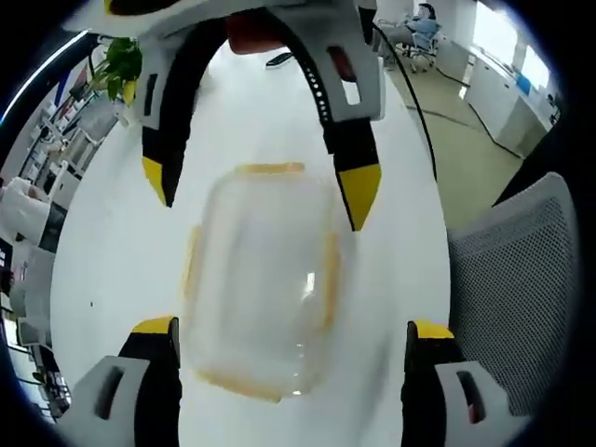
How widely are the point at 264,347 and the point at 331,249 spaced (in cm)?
12.3

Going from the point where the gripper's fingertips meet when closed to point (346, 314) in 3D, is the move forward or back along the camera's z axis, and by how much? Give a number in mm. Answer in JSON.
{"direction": "forward", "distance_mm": 50}

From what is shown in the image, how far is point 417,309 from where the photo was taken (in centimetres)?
16.3

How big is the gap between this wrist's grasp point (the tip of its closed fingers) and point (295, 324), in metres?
0.067

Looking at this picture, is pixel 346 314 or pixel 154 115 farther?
pixel 346 314

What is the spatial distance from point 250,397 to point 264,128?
0.369 m

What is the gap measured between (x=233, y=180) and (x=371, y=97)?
0.220m

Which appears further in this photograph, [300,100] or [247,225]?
[300,100]

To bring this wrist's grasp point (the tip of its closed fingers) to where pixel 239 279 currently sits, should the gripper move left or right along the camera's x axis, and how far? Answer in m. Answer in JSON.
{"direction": "left", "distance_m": 0.056}

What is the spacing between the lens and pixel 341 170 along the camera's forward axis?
90 mm

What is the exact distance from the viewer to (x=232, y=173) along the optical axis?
0.258 meters

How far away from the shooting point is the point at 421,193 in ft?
0.682

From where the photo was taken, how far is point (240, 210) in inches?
9.16

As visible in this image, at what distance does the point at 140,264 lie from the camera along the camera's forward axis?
0.755 ft

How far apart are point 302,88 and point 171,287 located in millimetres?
418

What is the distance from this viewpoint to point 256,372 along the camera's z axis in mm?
162

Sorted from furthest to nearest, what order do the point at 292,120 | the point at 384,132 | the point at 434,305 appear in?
the point at 292,120 → the point at 384,132 → the point at 434,305

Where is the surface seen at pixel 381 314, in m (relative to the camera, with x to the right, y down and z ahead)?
(0.085, 0.082, 0.168)

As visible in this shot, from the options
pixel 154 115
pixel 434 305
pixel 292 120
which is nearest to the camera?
pixel 154 115

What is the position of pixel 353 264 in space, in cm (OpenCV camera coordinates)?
(5.9, 3.5, 19.1)

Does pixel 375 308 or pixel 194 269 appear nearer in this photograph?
pixel 375 308

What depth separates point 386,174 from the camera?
22.4cm

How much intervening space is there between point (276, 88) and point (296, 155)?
0.722ft

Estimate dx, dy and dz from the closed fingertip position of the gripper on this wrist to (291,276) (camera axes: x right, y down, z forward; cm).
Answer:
(-0.1, -0.4, 7.1)

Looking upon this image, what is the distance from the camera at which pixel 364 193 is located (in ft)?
0.321

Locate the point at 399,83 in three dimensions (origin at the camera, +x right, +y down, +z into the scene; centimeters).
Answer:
(117.8, -166.4, 152.9)

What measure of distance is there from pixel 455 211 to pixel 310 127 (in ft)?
3.998
